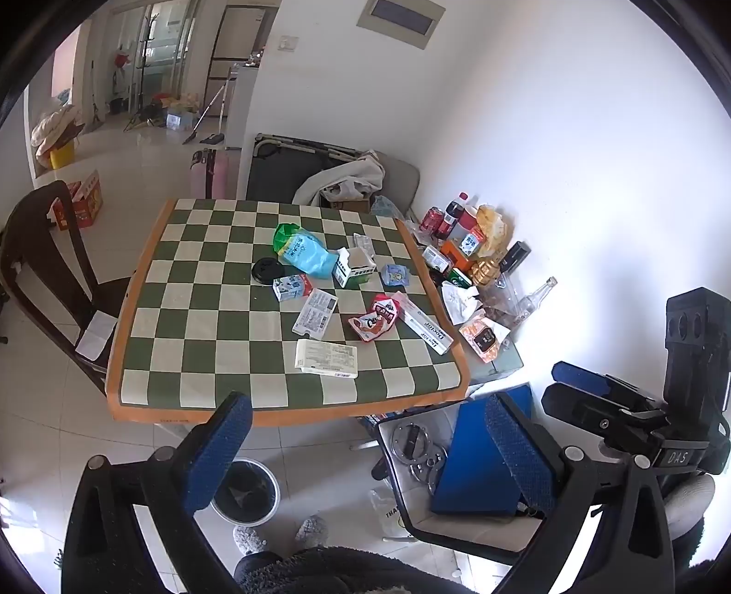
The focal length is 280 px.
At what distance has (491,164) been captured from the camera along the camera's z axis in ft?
3.230

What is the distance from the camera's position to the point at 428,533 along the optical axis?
1.909ft

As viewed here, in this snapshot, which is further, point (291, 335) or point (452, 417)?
point (452, 417)

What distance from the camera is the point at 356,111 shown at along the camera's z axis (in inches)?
50.95

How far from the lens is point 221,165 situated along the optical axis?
1426 millimetres

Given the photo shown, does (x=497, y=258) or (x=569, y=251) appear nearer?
(x=569, y=251)

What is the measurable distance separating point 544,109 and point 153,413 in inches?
55.88

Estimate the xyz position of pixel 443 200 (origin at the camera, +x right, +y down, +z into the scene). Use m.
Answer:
(0.381, -0.478, 1.293)

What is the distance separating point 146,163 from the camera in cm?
194.9

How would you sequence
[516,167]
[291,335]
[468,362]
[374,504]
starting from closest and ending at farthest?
[291,335] < [468,362] < [516,167] < [374,504]

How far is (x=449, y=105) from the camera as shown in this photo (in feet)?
3.901

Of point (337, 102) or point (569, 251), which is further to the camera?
point (337, 102)

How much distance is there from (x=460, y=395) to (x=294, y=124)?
1485 mm

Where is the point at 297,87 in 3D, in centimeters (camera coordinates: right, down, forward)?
(-34.7, -107.8, 112.9)

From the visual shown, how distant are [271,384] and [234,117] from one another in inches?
107.35

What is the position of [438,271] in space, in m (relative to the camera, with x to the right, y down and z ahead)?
(0.247, -0.088, 0.941)

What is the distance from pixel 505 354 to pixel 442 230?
1.785 feet

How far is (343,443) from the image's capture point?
1.165 metres

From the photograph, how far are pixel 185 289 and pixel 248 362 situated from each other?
0.830 feet

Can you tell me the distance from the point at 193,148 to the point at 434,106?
8.191 feet

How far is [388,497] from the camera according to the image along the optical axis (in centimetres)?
102.6

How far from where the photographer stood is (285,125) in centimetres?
128.4

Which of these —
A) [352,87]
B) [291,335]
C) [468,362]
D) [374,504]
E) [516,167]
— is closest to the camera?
[291,335]
